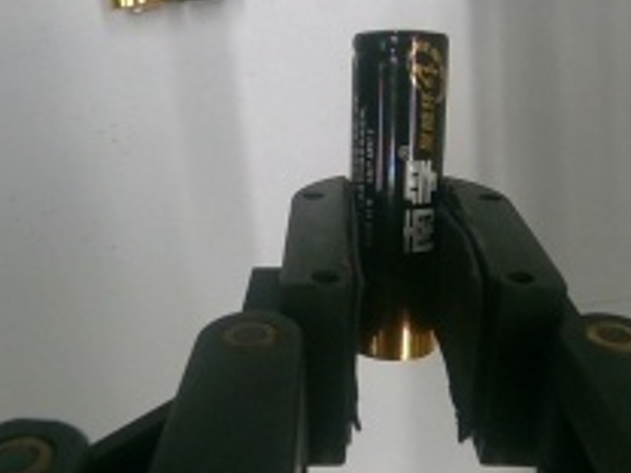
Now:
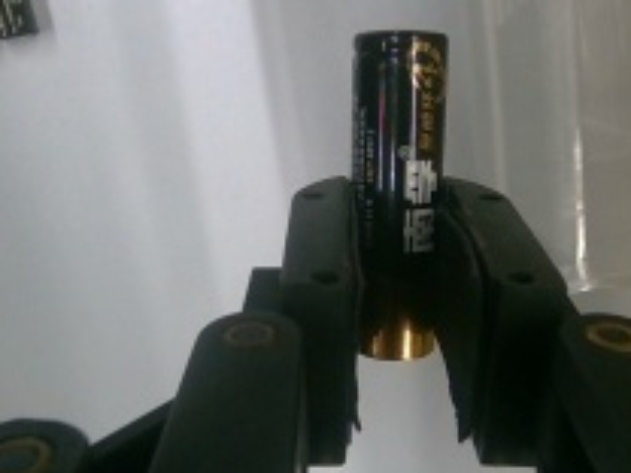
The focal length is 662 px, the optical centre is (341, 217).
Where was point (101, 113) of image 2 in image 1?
[284, 92]
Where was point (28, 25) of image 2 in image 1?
out of view
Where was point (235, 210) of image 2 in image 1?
hidden
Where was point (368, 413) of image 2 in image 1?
hidden
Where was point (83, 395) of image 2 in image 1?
hidden
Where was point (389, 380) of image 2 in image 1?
hidden
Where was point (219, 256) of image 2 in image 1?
hidden
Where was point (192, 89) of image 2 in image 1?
hidden
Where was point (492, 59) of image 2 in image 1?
out of view
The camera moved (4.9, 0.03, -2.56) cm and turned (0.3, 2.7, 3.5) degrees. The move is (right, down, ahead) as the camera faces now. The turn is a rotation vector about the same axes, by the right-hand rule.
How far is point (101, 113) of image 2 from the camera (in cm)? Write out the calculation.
In image 1: (284, 92)
Lens distortion: small
Corrected for the turn = (284, 92) rotated by (-0.3, -2.7, -3.5) degrees = (245, 100)
Shift in x = 245 - 101 = 144 px
Pixels from centre = 245 - 341 = -96 px
Depth = (focal length · move right - pixels from centre · move ahead) / shift = (662 · 4.9 - (-96) · (-2.56)) / 144 = (3243.8 - 245.76) / 144 = 2998.04 / 144 = 20.8 cm
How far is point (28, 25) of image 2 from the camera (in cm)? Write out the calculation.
In image 1: out of view, so can't triangulate
Depth ≈ 18.7 cm
